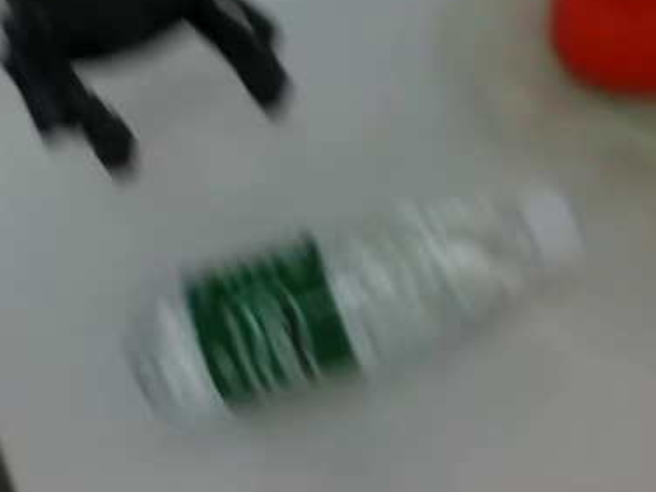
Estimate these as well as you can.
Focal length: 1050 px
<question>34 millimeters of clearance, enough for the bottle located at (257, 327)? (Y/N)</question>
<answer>N.</answer>
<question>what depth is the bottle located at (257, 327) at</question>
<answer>About 402 millimeters.</answer>
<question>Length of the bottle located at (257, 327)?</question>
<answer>About 184 millimeters.</answer>
